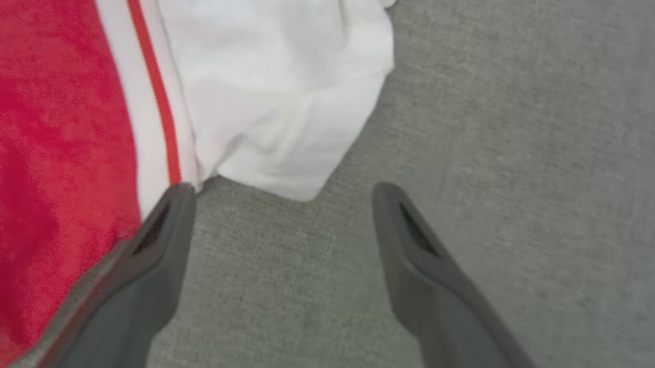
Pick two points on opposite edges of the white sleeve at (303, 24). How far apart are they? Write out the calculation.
Actual size ≈ 7.0 cm
Edge pixels: (164, 24), (390, 24)
Apparent size = 390 - 164 = 226 px
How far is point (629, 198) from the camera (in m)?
0.165
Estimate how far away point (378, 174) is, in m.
0.154
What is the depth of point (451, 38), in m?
0.165
